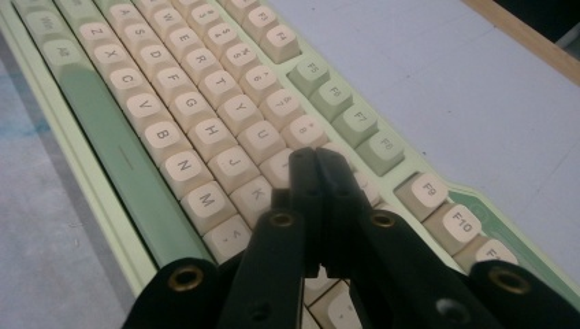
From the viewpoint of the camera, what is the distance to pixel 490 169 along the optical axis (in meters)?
0.202

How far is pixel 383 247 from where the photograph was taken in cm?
6.4

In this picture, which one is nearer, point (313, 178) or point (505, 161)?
point (313, 178)

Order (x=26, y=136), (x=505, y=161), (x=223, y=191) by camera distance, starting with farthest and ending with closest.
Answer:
(x=505, y=161) → (x=26, y=136) → (x=223, y=191)

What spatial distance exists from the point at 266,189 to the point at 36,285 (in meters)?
0.101

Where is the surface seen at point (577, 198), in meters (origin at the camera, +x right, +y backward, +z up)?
(0.199, -0.204, -0.023)

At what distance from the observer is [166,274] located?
6.0 centimetres

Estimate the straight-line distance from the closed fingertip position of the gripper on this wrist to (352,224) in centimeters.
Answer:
3.7

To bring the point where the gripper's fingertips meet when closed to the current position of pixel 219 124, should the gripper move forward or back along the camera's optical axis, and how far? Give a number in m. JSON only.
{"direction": "forward", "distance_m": 0.029}

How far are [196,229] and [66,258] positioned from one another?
2.38 inches

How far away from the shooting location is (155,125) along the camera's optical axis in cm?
13.4

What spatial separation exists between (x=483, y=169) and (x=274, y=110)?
0.152 m

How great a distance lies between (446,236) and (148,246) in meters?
0.124

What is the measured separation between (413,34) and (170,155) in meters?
0.240

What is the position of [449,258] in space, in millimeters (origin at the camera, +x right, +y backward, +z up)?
(70, -129, -41)

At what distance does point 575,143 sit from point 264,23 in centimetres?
25.5

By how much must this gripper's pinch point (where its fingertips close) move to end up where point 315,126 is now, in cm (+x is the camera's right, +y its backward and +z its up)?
(0.4, -3.2, 2.5)

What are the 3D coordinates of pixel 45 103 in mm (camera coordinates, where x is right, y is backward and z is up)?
(-116, -140, 29)

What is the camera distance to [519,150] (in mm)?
217

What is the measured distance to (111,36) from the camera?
157 mm

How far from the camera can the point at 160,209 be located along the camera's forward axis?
11.8cm

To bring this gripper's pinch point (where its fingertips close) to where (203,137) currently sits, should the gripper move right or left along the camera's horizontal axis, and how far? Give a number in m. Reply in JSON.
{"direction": "left", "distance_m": 0.048}

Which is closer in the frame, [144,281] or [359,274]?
[359,274]

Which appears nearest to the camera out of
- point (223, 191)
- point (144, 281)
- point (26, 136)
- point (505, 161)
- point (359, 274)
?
point (359, 274)

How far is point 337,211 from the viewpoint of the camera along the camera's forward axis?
78mm

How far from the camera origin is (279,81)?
0.517 feet

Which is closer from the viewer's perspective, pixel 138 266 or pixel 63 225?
pixel 138 266
